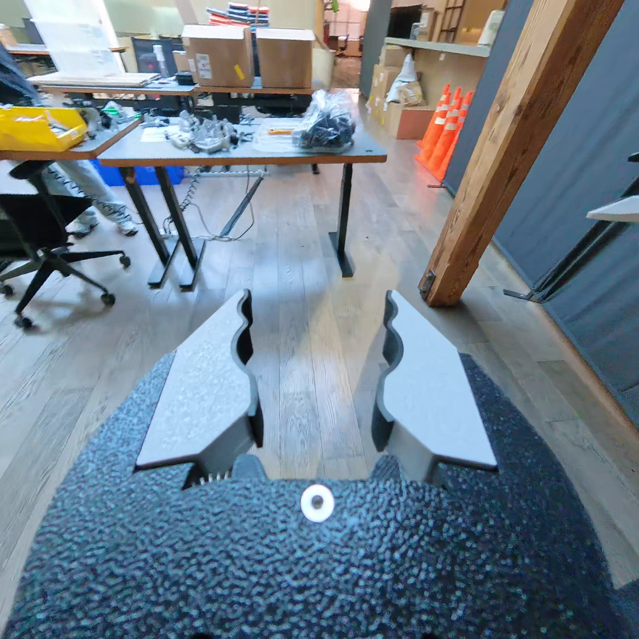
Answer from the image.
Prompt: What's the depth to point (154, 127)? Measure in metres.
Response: 1.4 meters

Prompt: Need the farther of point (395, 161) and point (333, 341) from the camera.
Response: point (395, 161)

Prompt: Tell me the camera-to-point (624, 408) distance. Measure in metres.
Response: 1.2 meters

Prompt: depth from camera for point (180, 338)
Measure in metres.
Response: 1.4 meters

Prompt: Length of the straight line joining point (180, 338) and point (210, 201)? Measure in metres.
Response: 1.7 meters

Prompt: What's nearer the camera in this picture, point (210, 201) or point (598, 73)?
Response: point (598, 73)

